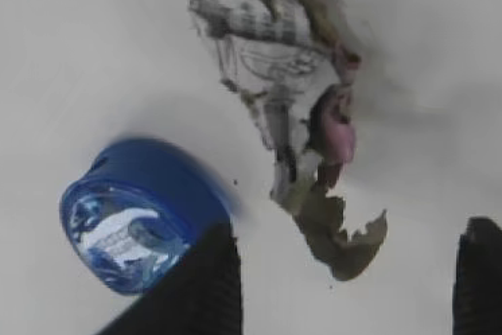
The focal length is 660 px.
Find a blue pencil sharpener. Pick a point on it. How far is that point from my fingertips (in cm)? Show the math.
Where the fingertips would meet: pixel (344, 240), depth ≈ 12.1 cm
Blue pencil sharpener: pixel (146, 203), depth ≈ 16.9 cm
Forward = object depth - fingertip depth = 16.9 - 12.1 = 4.8 cm
Right of the fingertips ≈ -5.1 cm
Down from the fingertips ≈ 0.1 cm
Total distance = √(forward² + right² + down²) = √(4.8² + (-5.1)² + 0.1²) = 7.0 cm
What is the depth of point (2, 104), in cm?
18.5
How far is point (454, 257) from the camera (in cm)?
18.2
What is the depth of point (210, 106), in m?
0.17
